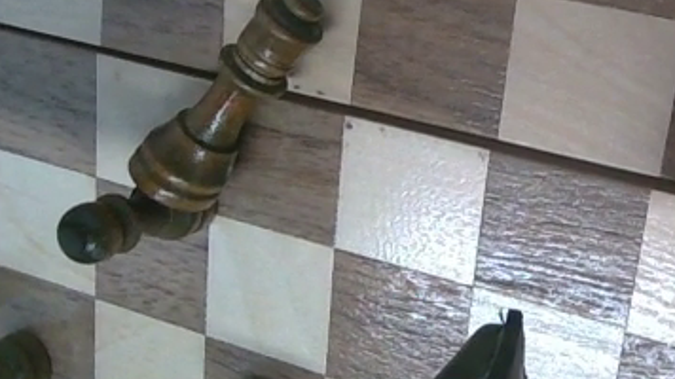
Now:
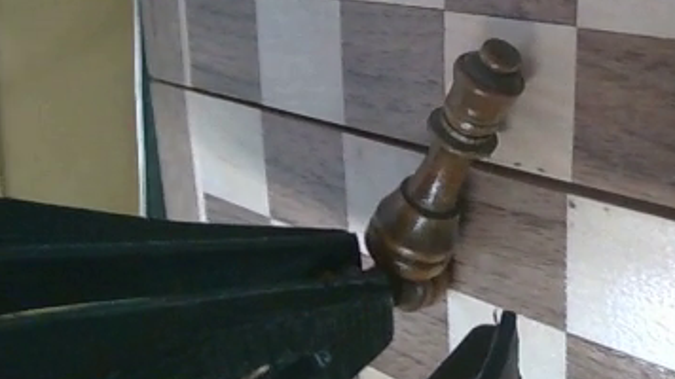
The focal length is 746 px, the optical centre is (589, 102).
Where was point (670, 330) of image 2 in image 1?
[434, 240]
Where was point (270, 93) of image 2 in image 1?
[3, 8]
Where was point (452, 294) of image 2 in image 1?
[216, 219]
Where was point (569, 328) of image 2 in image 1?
[338, 244]
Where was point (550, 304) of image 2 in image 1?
[320, 221]
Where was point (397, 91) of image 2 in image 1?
[168, 13]
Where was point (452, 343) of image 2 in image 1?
[210, 270]
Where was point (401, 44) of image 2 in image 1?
out of view
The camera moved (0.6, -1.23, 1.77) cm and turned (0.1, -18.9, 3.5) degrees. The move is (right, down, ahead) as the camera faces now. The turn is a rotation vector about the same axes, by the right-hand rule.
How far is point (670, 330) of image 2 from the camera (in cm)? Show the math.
In image 1: (434, 240)
Lens distortion: small
Without the rotation = (434, 240) rotated by (-0.1, 18.9, -3.5) degrees = (691, 241)
Shift in y = 241 - 330 = -89 px
Pixels from centre = 241 - 102 = 139 px
Depth = (focal length * move down - pixels from centre * move ahead) / shift = (746 * (-1.23) - 139 * 1.77) / (-89) = (-917.58 - 246.03) / (-89) = -1163.61 / (-89) = 13.1 cm
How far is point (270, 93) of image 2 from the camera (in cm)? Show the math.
In image 1: (3, 8)
Lens distortion: too large to triangulate
Depth by eye: about 17.9 cm
